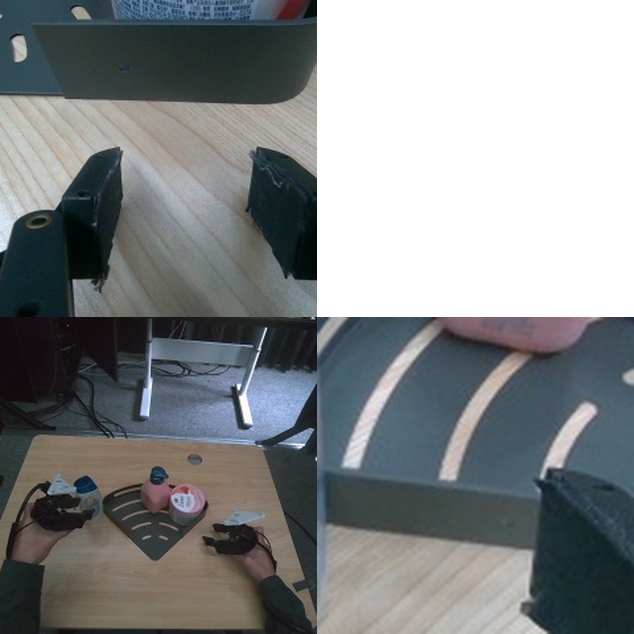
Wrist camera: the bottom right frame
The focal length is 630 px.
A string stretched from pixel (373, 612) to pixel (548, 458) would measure 10.0 cm.
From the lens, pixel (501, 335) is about 29.0 cm away.
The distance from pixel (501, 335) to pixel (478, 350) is 1.5 cm.
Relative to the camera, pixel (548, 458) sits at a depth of 27.8 cm.
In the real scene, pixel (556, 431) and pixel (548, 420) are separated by 0.7 cm, point to point.
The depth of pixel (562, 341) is 29.2 cm.
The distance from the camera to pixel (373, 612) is 23.1 cm.
